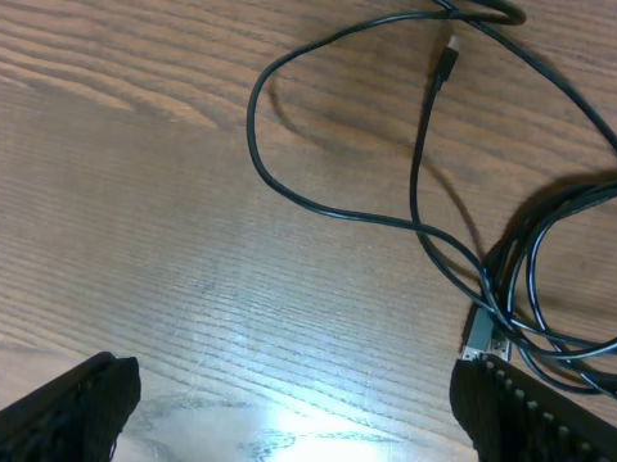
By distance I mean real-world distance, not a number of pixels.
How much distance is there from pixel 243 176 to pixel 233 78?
6.6cm

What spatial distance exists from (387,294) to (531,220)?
104 millimetres

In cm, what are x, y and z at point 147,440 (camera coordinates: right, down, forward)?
(-11.5, 15.0, 29.3)

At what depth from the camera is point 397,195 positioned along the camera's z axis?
27.7 centimetres

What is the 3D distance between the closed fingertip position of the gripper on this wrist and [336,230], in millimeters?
189

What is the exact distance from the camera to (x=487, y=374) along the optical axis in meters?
0.091

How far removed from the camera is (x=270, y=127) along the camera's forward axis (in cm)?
27.9

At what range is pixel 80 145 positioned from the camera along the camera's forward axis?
0.285 m

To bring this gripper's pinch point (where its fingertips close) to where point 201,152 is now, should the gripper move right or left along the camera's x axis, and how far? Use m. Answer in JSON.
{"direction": "left", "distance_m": 0.070}

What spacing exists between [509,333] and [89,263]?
0.926 ft

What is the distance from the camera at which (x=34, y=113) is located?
286 mm

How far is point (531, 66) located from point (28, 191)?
350 millimetres

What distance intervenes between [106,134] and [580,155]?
316mm

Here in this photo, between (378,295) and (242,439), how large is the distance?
0.456 ft

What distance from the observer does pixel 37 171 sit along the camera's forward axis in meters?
0.288

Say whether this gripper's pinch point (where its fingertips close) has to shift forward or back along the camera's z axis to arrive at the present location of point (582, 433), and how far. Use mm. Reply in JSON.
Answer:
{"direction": "back", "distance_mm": 31}

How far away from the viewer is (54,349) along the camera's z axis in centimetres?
29.3

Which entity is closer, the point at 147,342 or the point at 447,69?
the point at 447,69

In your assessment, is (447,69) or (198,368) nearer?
(447,69)

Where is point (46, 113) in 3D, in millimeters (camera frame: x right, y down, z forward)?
(-183, -82, 286)

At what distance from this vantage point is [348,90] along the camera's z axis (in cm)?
27.6

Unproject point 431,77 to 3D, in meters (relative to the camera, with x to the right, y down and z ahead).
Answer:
(0.080, -0.100, 0.273)

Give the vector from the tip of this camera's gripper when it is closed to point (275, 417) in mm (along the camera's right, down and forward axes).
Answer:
(-19, 96, 192)

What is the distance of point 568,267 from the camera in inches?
10.80
